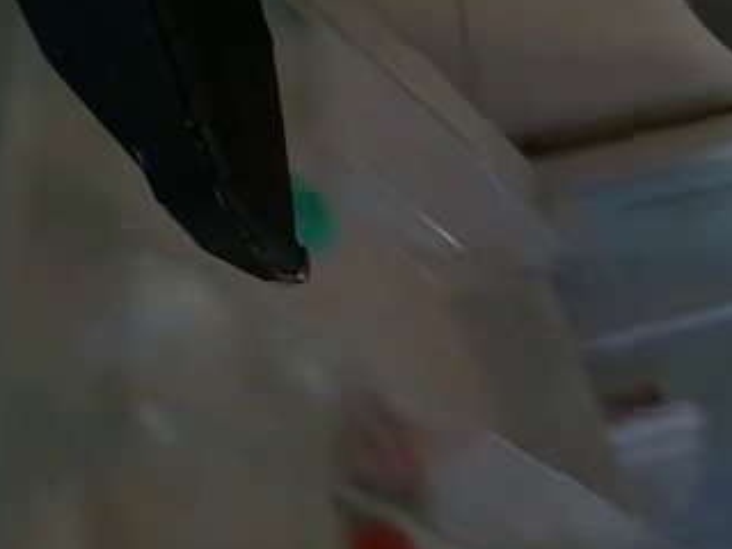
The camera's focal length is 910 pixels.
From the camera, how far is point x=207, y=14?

Approximately 8.3cm

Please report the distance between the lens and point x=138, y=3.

Approximately 7.4cm

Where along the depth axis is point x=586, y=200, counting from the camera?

Approximately 87.2cm

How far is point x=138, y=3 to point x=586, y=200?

Approximately 83.1cm

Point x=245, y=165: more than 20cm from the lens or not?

No

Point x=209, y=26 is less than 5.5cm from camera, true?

No

